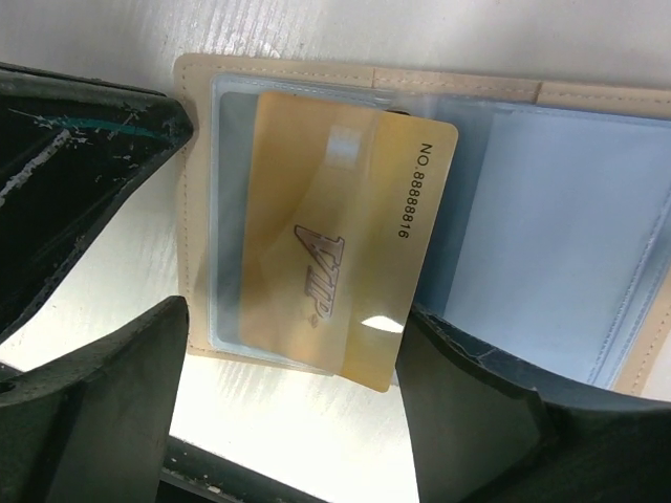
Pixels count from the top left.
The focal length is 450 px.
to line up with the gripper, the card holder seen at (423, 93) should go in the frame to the left.
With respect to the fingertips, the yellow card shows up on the right side of the frame.
